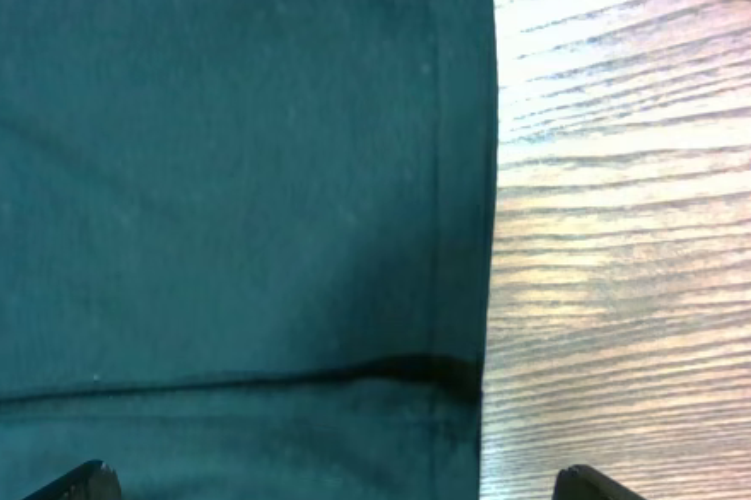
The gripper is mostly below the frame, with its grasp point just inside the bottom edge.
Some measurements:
Shift needed to aim at the black cloth at (144, 185), excluding any forward motion?
3.0 in left and 0.7 in up
How far to go forward till I'm level with the black cloth at (144, 185)?
About 5.7 in
